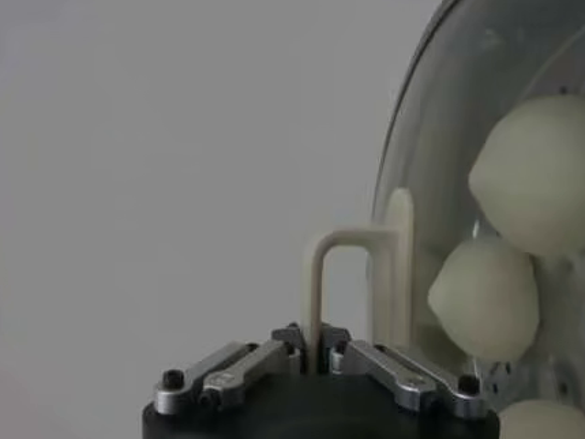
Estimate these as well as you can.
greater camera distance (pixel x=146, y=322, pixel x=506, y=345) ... pixel x=146, y=322
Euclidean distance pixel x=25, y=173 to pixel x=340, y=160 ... 13.6 inches
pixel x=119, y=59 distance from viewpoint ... 19.0 inches
